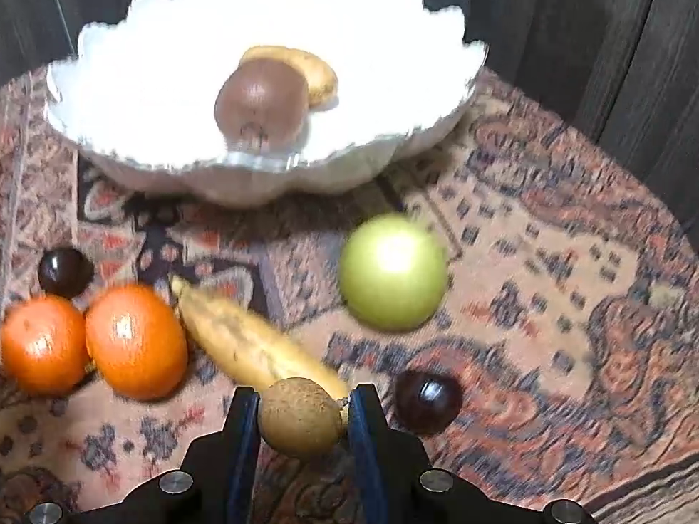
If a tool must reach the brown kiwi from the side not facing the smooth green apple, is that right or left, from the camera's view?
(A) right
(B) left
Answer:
(B) left
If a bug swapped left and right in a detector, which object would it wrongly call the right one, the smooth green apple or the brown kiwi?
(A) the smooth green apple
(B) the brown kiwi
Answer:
(B) the brown kiwi
